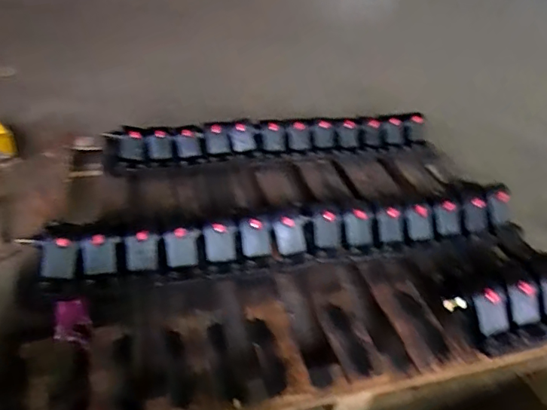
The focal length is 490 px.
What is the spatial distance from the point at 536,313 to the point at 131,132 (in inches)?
46.99

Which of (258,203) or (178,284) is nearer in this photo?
(178,284)

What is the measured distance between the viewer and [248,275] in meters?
1.097

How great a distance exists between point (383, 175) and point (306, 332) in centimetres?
59.2

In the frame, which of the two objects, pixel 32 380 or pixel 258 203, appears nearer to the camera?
pixel 32 380

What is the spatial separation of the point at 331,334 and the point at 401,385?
172 millimetres

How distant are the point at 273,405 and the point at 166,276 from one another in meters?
0.365

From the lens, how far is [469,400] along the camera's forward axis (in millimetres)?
1014

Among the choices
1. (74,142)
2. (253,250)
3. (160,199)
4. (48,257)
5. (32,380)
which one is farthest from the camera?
(74,142)

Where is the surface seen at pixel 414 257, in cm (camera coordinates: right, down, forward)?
(33.6, 12.5, 117.7)

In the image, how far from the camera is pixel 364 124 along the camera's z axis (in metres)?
1.611

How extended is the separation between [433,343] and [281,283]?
35.4cm

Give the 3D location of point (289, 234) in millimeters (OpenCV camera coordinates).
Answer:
(39, 69, 1177)

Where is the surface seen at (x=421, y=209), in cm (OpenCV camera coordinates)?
(37.4, 1.2, 124.2)

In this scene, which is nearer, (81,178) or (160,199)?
(160,199)

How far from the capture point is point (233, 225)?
114.1 centimetres

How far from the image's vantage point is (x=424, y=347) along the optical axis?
0.999 meters

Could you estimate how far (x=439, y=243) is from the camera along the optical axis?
1.217 metres

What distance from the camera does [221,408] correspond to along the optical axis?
2.668 ft

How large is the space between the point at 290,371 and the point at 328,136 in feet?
2.945

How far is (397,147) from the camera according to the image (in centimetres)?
161.2

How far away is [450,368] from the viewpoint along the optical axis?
94.4 cm

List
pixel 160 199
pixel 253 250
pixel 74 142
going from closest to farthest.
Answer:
pixel 253 250 → pixel 160 199 → pixel 74 142
